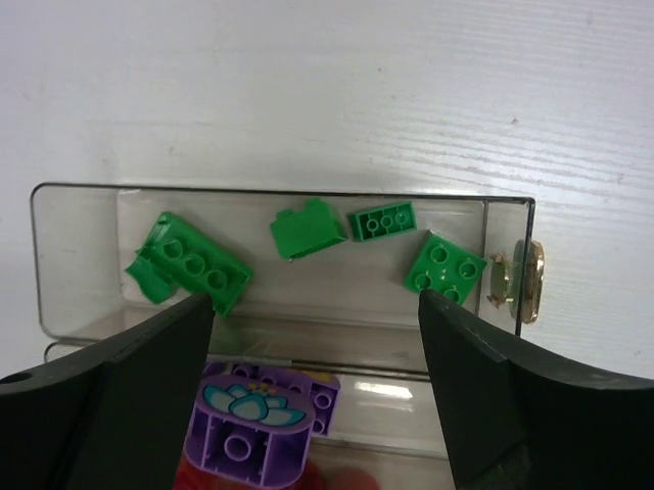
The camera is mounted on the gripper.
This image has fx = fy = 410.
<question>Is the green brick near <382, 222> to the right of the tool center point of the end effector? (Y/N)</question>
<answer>Y</answer>
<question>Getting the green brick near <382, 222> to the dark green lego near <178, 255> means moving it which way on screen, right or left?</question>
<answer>Left</answer>
